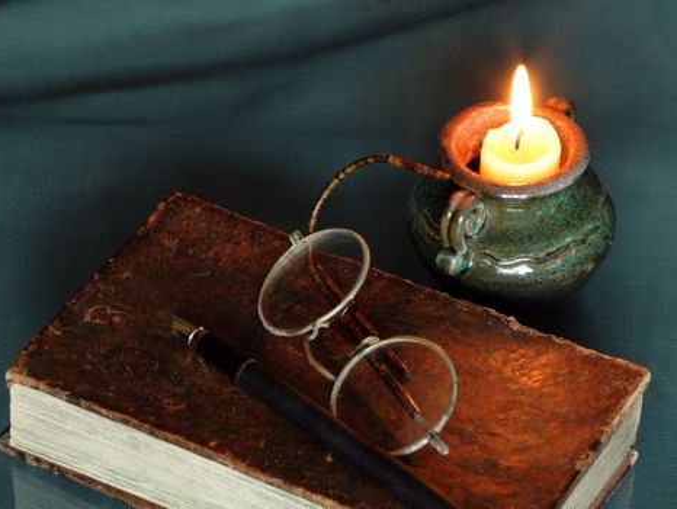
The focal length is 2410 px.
| the pot rim depth estimate | 0.874 m |
| the spectacles z-depth | 0.817 m |
| range the pot handle at (459,231) to the pot rim at (493,117) | 0.058 m |
| the ceramic candle holder z-depth | 0.846 m |
| the candle at (520,141)–the spectacles at (372,365) distance | 0.101 m |
| camera depth of the candle at (520,141) | 0.853 m |
